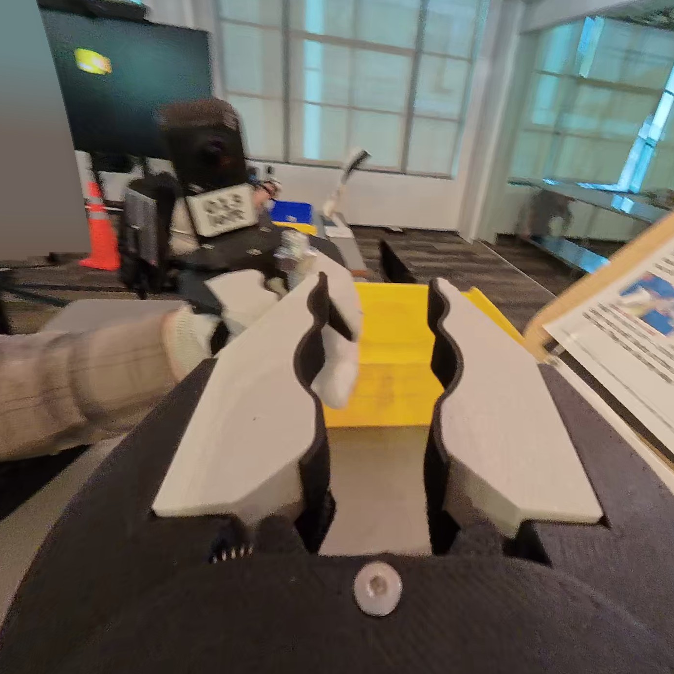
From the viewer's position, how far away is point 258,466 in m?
0.071

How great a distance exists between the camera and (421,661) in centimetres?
4.5

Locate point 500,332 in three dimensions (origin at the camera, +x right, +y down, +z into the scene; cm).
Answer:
(4.4, -0.1, 9.9)

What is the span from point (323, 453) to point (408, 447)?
39.9 cm

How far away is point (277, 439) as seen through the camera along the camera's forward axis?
7.6 centimetres

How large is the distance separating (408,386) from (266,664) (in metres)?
0.404

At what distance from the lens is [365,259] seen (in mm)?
4231

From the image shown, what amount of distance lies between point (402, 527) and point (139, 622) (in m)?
0.357

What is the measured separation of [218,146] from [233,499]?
223 millimetres

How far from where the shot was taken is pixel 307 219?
9.059ft

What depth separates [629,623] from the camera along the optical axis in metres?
0.045

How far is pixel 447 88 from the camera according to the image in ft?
15.305

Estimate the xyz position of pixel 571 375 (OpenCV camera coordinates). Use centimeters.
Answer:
(17.0, 2.7, 26.8)

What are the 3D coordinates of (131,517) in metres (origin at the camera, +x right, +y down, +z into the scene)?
(-0.031, 0.028, 0.066)

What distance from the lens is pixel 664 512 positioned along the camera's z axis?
2.32 inches

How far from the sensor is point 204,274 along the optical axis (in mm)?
239
